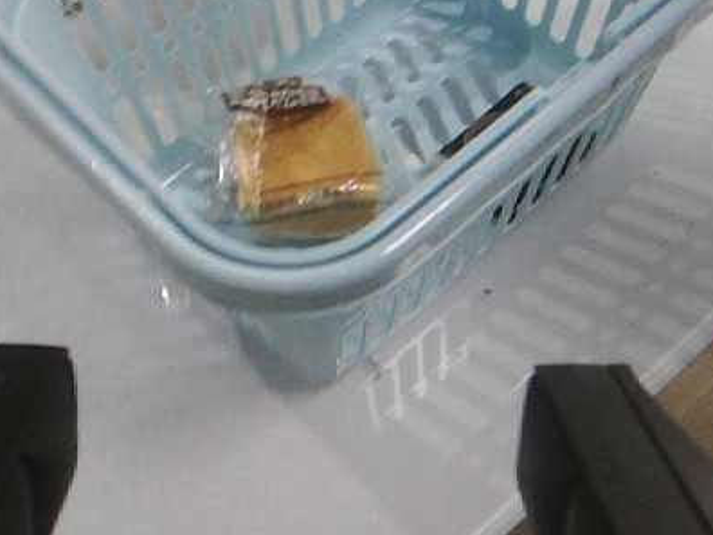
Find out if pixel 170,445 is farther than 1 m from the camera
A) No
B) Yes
A
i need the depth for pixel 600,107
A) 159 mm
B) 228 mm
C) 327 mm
C
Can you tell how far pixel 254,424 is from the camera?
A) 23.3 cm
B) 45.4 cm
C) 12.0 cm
B
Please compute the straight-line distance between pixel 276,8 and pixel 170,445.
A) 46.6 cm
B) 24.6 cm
B
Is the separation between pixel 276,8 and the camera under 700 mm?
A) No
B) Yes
B
